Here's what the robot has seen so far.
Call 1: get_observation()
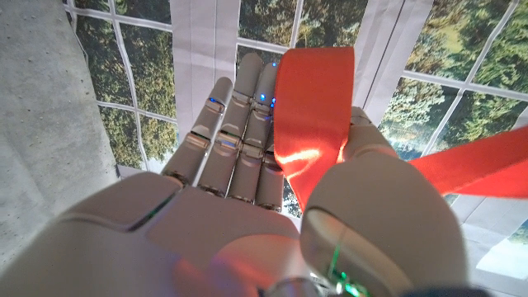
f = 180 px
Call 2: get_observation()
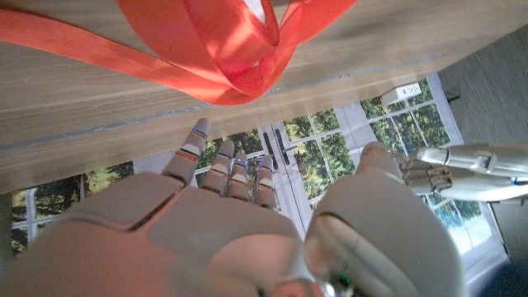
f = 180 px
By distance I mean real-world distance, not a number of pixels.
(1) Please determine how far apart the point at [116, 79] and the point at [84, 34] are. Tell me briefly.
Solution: The distance is about 6.5cm.
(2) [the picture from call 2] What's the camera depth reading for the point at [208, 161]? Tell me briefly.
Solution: Estimated at 58.1cm.
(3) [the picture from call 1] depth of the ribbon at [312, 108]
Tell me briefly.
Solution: 9.8cm.
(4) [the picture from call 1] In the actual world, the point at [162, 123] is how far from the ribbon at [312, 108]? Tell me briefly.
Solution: 52.0cm or so.
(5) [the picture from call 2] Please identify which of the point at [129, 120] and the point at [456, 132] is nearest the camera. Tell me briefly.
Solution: The point at [129, 120], I think.
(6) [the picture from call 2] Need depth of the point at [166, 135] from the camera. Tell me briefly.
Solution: Depth: 43.0cm.
